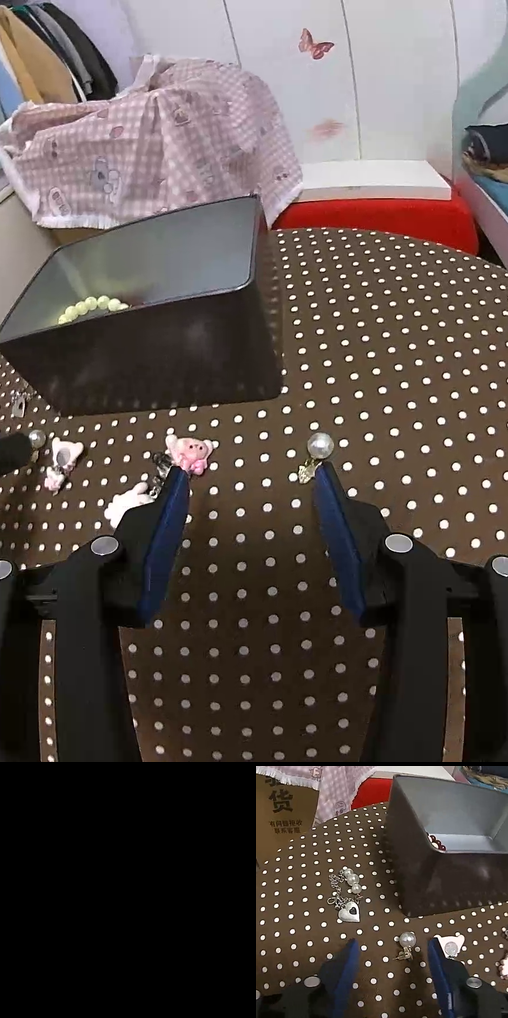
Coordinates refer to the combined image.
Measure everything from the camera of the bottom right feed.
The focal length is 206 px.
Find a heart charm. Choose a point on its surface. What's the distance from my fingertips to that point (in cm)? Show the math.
Where the fingertips would meet: pixel (395, 946), depth: about 13.1 cm
Heart charm: pixel (349, 914), depth: about 14.4 cm
Forward = object depth - fingertip depth = 14.4 - 13.1 = 1.3 cm
Right of the fingertips: about -3.3 cm
Down from the fingertips: about -2.0 cm
Distance = sqrt(forward^2 + right^2 + down^2) = sqrt(1.3^2 + (-3.3)^2 + (-2.0)^2) = 4.1 cm
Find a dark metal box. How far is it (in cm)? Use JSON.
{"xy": [465, 882], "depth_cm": 12.9}
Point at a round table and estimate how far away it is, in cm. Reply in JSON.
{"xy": [268, 935], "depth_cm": 12.5}
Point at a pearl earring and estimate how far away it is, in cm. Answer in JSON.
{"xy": [406, 943], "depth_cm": 13.4}
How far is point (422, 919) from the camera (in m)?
0.156
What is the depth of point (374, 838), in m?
0.199
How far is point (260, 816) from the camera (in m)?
0.681
